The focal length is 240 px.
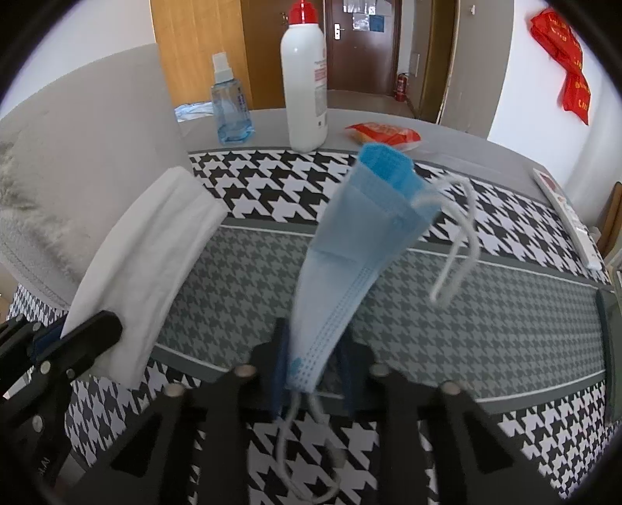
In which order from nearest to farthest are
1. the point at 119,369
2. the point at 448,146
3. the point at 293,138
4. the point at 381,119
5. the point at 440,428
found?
the point at 440,428
the point at 119,369
the point at 293,138
the point at 448,146
the point at 381,119

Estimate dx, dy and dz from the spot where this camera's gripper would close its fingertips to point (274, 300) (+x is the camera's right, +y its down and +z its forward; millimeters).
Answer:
(-24, -15, 13)

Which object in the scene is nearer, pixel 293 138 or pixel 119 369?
pixel 119 369

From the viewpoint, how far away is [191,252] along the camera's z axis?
0.112 meters

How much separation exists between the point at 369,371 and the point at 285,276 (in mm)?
88

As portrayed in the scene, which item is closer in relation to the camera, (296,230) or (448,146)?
(296,230)

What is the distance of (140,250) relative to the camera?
0.094 m

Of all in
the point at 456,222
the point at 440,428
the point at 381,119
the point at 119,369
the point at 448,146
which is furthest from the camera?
the point at 381,119

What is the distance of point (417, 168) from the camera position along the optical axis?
222 mm

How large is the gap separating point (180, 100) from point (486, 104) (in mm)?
1772

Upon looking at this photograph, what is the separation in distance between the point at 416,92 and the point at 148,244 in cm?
307.1

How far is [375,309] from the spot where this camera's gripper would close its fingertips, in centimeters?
3.9

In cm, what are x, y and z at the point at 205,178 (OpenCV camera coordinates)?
(-11.5, -9.3, 22.7)

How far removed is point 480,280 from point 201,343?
193mm

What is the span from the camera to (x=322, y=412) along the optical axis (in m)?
0.103

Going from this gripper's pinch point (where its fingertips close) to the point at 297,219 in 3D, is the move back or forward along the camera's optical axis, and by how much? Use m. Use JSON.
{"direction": "forward", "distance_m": 0.052}

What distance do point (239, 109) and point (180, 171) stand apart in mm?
197

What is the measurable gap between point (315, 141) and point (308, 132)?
14 mm

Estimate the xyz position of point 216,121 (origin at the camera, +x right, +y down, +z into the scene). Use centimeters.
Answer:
(-12.2, -18.5, 24.9)

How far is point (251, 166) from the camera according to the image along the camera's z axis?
232mm

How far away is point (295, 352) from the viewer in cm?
9.7

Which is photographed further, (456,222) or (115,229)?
(456,222)

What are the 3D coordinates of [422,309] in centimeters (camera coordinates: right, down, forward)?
(6.8, 2.8, 13.4)

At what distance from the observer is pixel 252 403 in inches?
2.57

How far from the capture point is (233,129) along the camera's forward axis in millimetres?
258

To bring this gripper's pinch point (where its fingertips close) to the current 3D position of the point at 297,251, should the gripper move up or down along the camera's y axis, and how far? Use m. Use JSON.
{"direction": "up", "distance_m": 0.046}

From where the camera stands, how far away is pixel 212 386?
0.069m
